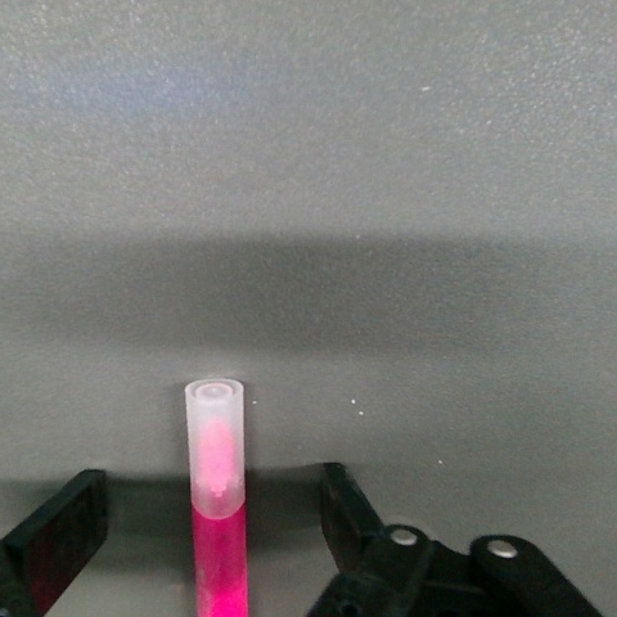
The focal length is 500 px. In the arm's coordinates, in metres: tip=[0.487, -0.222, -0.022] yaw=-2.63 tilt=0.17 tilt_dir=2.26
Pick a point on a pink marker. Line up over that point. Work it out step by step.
Pink marker: pixel (214, 399)
Going straight down, the gripper lands at: (214, 502)
Error right in the image ≈ 0.002 m
Error up in the image ≈ 0.047 m
Image right, in the arm's axes = (cos(yaw), sin(yaw)) = (cos(-2.63), sin(-2.63)) = (-0.872, -0.490)
Image up, in the arm's axes = (-sin(yaw), cos(yaw)) = (0.490, -0.872)
Move = error right * image right + error up * image up = 0.002 * (-0.872, -0.490) + 0.047 * (0.490, -0.872) = (0.021, -0.042) m
Target = tip + move = (0.487, -0.222) + (0.021, -0.042) = (0.508, -0.264) m
Length of the move = sqrt(0.021^2 + (-0.042)^2) = 0.047 m
Lined up to begin with (within 0.02 m)? 0.047 >= 0.02, so no
